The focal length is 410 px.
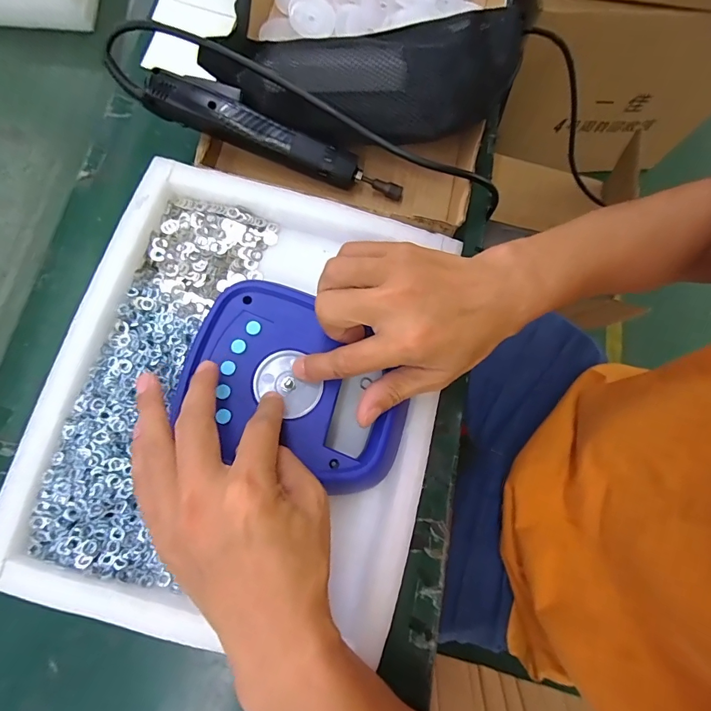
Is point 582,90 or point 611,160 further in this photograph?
point 611,160

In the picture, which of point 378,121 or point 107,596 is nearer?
point 107,596

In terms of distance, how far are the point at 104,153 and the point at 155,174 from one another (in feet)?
0.309

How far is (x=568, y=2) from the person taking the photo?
2.663 ft

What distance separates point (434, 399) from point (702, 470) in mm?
189

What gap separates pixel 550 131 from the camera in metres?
0.890

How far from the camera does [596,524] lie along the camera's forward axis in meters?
0.369

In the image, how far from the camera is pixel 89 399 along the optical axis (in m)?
0.316

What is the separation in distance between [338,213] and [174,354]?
186 millimetres

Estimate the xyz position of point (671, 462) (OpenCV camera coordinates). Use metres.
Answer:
(0.241, 0.082, 0.310)

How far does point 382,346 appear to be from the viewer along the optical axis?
27.0 cm

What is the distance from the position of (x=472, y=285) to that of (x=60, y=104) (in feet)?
1.515

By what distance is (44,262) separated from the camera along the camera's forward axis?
0.372 meters

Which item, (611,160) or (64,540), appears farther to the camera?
(611,160)

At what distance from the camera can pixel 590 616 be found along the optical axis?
0.328 metres

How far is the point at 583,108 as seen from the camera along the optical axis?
40.92 inches

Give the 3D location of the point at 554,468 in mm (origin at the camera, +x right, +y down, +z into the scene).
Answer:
(218, 124, 445)

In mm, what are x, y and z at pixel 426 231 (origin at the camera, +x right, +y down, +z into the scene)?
(64, -112, 367)

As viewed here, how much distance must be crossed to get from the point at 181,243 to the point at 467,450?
0.418 meters

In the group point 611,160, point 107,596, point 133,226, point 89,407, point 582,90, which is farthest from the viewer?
point 611,160

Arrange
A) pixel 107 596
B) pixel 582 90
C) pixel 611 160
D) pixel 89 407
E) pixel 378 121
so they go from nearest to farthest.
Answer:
pixel 107 596, pixel 89 407, pixel 378 121, pixel 582 90, pixel 611 160

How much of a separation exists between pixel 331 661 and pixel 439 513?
157 millimetres

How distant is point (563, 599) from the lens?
365 mm
